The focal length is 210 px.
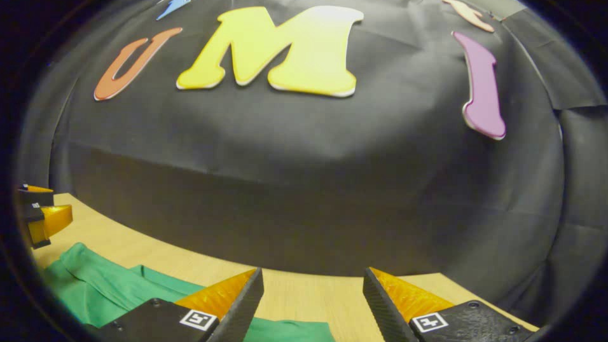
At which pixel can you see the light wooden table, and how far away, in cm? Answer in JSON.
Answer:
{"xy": [346, 306], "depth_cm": 23.7}

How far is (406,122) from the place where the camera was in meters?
0.285

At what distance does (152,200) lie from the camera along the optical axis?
11.74 inches

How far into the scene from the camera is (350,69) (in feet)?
0.981

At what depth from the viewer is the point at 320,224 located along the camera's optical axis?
0.301 m

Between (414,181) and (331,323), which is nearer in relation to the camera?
(331,323)

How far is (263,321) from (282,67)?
42.7 cm

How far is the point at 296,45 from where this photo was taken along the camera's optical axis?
0.308m

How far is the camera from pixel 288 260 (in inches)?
12.32

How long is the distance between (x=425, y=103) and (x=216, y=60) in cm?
39.0

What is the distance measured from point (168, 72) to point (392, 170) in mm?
494

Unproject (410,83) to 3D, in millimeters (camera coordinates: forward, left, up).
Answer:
(291, -182, 178)

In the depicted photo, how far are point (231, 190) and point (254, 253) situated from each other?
0.129m

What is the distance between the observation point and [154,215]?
0.303 meters

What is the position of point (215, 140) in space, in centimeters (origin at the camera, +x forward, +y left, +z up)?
(29.0, 13.6, 5.5)

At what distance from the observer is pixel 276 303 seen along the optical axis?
0.230m
